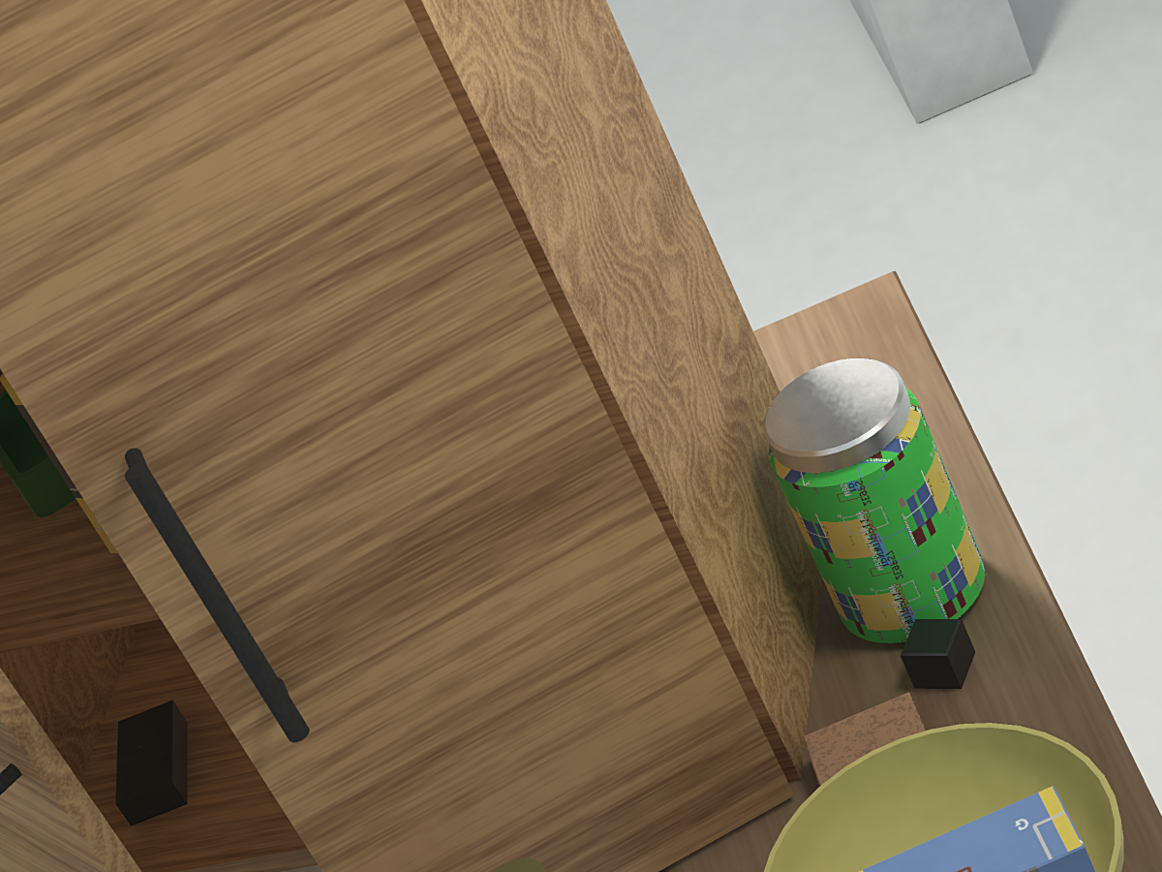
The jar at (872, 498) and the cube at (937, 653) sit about 9 centimeters from each other.
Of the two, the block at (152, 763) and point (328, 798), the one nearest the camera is point (328, 798).
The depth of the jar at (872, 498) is 150 centimeters.
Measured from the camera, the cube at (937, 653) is 152 centimeters away.
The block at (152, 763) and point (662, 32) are 268 centimeters apart.
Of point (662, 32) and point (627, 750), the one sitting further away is point (662, 32).
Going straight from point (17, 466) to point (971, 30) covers 228 centimeters.
